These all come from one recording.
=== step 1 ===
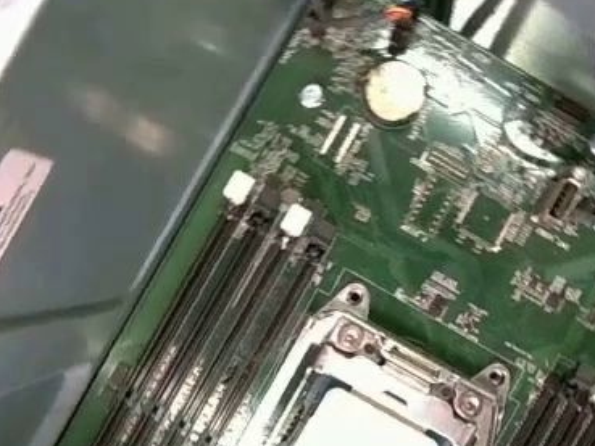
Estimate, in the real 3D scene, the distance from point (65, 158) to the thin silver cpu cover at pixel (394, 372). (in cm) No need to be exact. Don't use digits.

Thirteen centimetres.

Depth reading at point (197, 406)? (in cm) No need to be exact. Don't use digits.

Twenty-one centimetres.

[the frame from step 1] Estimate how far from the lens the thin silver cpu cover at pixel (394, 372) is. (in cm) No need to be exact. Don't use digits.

Twenty-one centimetres.

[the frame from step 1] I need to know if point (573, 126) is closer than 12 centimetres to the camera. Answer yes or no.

No.

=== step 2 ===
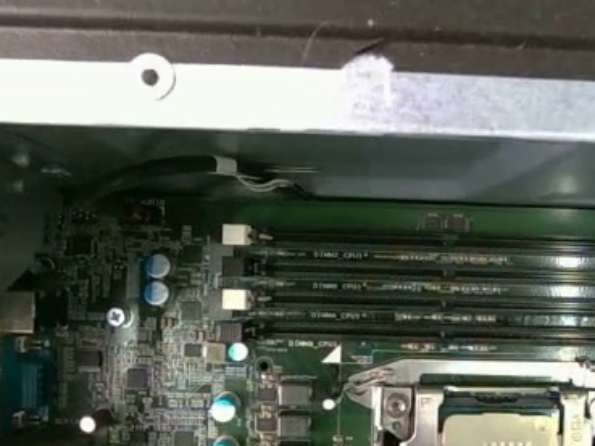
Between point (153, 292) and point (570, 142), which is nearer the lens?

Point (570, 142).

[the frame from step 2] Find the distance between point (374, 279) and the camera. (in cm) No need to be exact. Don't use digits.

Twenty-one centimetres.

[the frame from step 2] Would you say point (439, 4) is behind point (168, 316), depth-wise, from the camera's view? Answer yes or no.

No.

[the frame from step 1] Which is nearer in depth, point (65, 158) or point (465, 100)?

Point (65, 158).

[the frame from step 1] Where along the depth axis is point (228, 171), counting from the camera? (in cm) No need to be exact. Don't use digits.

Twenty-two centimetres.

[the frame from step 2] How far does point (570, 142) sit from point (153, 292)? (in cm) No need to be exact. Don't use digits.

Sixteen centimetres.

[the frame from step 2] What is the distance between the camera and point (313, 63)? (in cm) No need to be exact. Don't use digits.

Seven centimetres.

